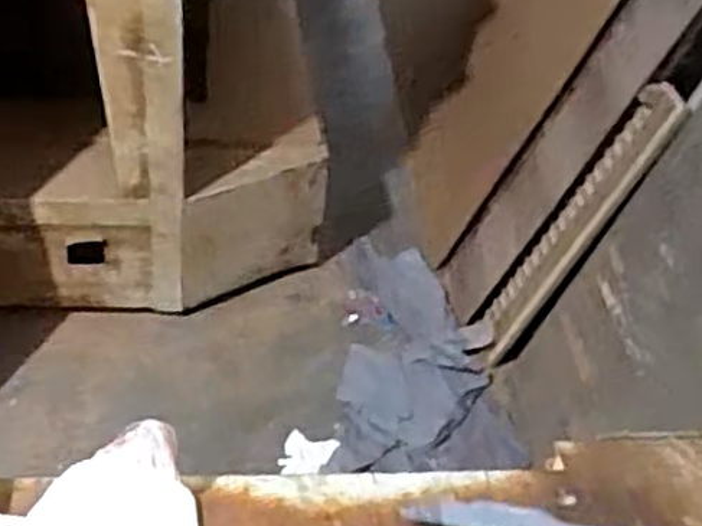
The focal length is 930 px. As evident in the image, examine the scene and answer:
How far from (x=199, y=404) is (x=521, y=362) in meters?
0.652

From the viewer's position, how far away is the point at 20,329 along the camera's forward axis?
1980 millimetres

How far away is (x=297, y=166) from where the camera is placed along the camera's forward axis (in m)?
2.004

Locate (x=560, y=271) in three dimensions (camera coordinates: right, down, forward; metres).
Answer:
(0.405, 0.017, 1.872)

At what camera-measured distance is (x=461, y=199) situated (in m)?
2.368

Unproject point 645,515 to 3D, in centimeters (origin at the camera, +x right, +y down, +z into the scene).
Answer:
(22.4, 19.3, 73.5)

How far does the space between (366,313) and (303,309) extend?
5.56 inches

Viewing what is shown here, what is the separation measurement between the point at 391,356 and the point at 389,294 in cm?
21.1

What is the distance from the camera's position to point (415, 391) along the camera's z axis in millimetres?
1919

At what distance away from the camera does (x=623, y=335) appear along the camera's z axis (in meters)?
1.567

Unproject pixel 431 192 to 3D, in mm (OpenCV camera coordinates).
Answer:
(201, -177, 2386)

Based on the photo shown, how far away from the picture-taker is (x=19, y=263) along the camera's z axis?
1.880 metres

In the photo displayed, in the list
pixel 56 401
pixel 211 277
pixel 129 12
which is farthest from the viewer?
pixel 211 277

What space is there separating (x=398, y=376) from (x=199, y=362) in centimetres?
41.3

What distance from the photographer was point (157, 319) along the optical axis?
2002 mm

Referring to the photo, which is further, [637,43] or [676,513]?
[637,43]

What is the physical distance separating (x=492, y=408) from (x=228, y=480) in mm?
1244

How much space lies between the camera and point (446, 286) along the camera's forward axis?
226.1 cm

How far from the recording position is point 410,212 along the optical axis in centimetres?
237.8

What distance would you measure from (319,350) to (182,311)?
13.20 inches

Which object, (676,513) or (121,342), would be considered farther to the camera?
(121,342)

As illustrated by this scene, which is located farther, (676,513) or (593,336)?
(593,336)

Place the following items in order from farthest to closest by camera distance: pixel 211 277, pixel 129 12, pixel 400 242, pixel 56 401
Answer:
pixel 400 242 > pixel 211 277 > pixel 56 401 > pixel 129 12
